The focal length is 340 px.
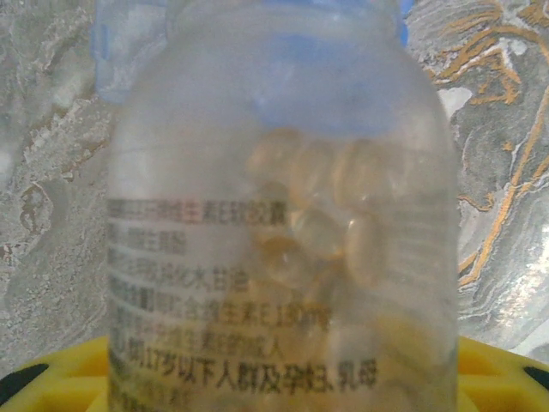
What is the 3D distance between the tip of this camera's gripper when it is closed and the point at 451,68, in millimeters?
93

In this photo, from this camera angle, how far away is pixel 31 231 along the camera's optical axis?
14.6 cm

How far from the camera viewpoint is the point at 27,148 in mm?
138

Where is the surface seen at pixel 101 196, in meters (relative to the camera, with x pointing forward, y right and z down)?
(0.135, -0.072, -0.004)

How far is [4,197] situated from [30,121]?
0.04 m

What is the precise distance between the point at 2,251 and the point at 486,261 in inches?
7.83

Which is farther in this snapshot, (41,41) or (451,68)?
(41,41)

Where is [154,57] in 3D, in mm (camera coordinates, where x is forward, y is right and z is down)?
(119, -44, -53)

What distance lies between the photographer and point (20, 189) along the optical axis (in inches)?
5.63

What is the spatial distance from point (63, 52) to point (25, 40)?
17 millimetres

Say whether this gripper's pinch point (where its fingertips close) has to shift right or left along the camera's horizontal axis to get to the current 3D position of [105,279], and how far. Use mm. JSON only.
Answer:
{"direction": "left", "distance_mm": 75}

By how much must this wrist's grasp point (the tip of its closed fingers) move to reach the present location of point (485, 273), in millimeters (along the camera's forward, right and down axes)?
(17, 67, -13)

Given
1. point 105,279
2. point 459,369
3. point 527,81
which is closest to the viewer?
point 459,369

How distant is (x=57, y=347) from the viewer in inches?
6.14

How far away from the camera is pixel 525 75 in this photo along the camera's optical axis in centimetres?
9.7

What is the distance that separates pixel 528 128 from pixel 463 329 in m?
0.07

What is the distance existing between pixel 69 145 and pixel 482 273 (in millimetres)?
160

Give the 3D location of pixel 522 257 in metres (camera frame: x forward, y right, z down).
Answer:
(0.107, 0.078, 0.016)

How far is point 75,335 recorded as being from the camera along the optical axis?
15.2cm

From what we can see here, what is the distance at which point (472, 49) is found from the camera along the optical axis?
9.9 centimetres

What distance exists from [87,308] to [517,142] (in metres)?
0.18

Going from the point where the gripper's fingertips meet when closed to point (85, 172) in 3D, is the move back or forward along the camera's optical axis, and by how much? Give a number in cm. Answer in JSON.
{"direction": "forward", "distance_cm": 4.2}

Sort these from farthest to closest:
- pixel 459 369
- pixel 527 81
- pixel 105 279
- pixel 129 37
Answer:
pixel 105 279, pixel 129 37, pixel 527 81, pixel 459 369

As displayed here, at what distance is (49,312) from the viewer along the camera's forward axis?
0.15m

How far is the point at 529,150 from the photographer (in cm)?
10.1

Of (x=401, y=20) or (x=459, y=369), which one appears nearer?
(x=459, y=369)

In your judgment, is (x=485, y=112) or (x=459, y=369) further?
(x=485, y=112)
